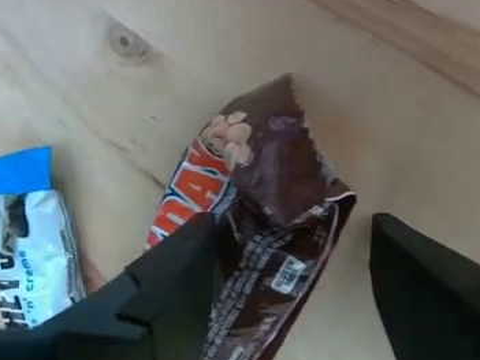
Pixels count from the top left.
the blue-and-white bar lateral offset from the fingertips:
Left: 78 mm.
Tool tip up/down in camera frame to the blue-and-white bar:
Down.
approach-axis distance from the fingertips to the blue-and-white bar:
17 mm.
